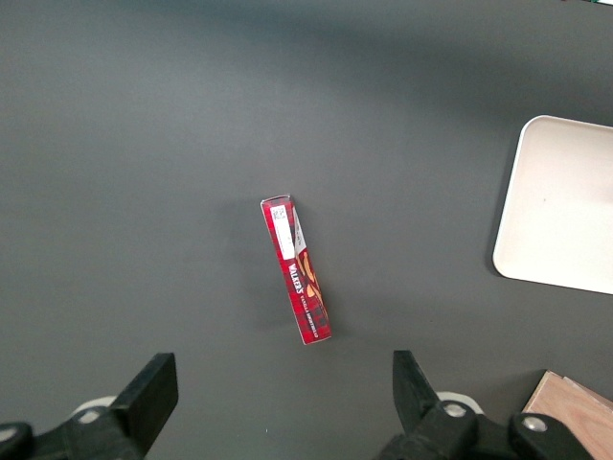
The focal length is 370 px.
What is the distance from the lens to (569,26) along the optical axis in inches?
22.65

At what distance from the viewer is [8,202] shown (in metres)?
0.590

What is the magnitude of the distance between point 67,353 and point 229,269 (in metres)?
0.313

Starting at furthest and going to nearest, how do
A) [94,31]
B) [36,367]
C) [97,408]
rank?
[36,367], [94,31], [97,408]

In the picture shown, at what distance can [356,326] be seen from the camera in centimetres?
62.9

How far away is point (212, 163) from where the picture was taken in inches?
23.23

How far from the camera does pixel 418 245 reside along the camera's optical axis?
0.614 m

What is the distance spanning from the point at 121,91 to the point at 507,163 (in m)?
0.623

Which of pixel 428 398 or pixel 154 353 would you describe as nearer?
pixel 428 398

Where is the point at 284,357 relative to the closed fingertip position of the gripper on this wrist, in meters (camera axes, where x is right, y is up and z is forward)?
(-0.029, -0.157, 0.470)

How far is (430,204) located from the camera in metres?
0.606

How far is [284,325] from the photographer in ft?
2.057

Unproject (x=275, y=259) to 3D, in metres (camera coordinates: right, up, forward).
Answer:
(-0.056, -0.040, 0.613)

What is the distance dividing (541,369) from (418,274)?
28.3 centimetres

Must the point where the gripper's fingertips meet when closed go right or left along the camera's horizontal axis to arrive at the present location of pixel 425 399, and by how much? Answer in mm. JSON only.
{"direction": "right", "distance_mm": 48}

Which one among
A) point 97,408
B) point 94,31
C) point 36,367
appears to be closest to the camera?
point 97,408

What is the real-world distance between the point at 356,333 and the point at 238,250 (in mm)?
242

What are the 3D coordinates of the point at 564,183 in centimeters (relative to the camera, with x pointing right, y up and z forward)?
(41.8, 8.4, 60.5)

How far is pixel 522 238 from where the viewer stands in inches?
24.18

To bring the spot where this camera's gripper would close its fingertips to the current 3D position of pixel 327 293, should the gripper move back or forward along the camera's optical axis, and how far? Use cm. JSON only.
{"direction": "forward", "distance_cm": 45.7}

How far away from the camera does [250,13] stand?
22.14 inches

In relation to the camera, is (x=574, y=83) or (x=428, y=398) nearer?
(x=428, y=398)

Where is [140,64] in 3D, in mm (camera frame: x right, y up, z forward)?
(-260, 262, 568)

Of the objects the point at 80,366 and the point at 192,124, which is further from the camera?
the point at 80,366

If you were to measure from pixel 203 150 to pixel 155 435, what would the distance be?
1.689 feet

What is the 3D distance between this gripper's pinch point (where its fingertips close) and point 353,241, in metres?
0.458

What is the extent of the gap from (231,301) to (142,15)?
1.520 ft
